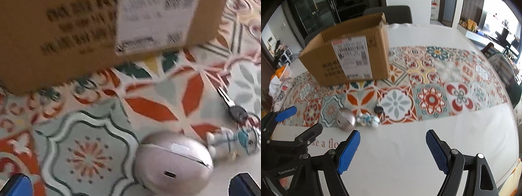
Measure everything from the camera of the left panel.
the pinkish oval case seen at column 174, row 162 aperture needed	6.2 cm
true distance the small blue-and-white figurine seen at column 240, row 141 to the pinkish oval case seen at column 174, row 162	6.0 cm
range to the key seen at column 234, row 108	23.3 cm
